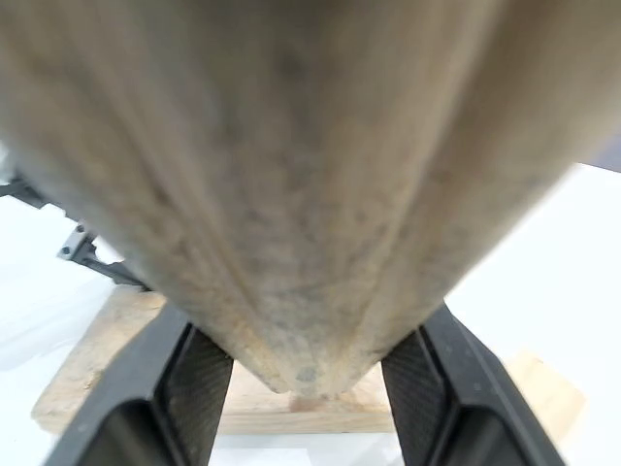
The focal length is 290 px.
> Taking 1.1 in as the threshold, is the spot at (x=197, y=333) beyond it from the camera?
yes
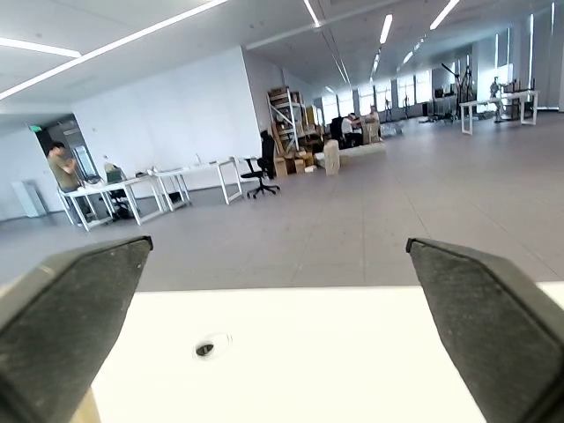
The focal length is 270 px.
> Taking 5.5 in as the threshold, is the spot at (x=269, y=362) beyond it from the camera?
yes
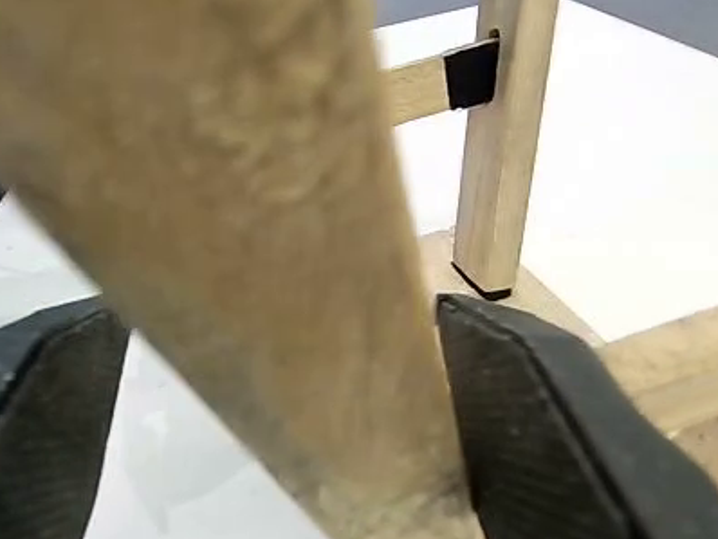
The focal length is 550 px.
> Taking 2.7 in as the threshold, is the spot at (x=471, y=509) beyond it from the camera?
yes
